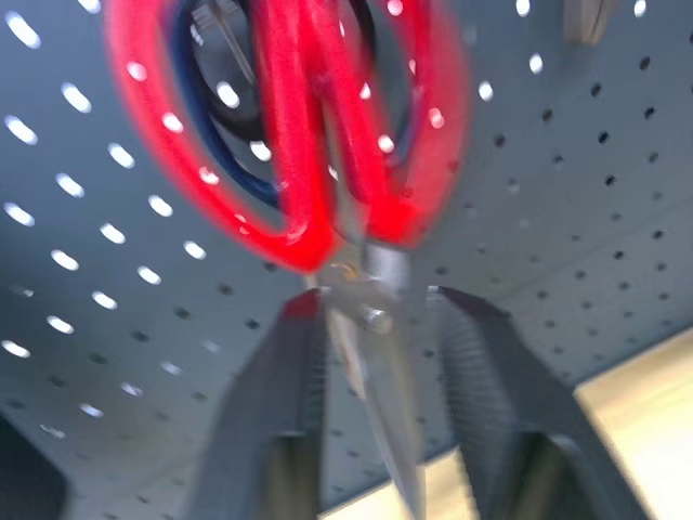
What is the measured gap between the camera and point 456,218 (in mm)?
202

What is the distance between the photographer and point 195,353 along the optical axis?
21.1 cm

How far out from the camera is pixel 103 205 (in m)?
0.17

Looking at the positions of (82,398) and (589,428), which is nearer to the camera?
(589,428)

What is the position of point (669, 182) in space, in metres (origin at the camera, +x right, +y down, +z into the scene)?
(0.166, -0.041, 0.216)

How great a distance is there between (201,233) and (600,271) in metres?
0.21

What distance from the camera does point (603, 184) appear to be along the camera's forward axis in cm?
20.8

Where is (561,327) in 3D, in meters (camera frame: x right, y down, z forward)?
(0.126, 0.039, 0.250)

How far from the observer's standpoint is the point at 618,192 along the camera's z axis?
212 millimetres

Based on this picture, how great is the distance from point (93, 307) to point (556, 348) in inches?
9.89

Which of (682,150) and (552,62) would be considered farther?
(682,150)

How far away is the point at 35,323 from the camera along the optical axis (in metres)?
0.19

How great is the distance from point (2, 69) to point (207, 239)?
8.8cm

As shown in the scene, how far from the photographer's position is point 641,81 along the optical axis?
0.19m

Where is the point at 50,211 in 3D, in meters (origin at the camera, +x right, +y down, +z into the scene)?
(-0.116, -0.020, 0.165)

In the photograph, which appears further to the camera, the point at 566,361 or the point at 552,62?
the point at 566,361

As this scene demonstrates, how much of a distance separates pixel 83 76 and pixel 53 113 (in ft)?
0.06

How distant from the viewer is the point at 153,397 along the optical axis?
0.22 metres

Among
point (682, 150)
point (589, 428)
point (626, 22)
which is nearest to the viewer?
point (589, 428)

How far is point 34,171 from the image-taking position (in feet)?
0.52

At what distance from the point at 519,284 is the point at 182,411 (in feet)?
0.64

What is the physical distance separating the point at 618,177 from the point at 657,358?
13.2 cm

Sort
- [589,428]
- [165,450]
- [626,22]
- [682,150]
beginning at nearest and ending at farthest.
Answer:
[589,428], [626,22], [682,150], [165,450]
